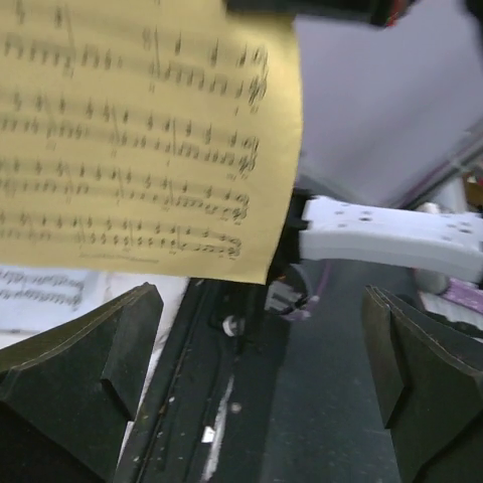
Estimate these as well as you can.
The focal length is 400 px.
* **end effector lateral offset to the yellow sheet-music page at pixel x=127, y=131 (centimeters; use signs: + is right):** -5.6
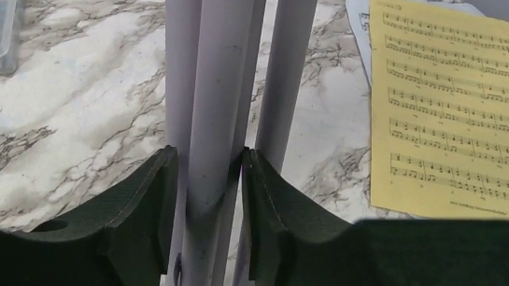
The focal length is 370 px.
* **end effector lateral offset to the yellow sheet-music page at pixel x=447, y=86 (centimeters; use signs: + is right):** +26.7
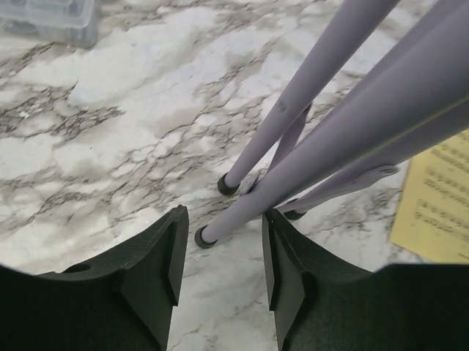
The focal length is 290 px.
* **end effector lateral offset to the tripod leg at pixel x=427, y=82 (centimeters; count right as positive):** +5.2
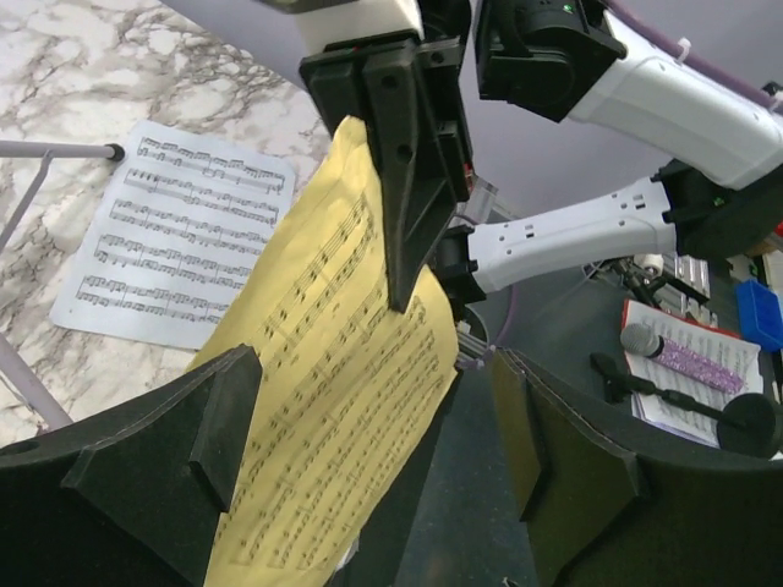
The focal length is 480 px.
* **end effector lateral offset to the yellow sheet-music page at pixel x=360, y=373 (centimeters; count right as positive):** -1.2
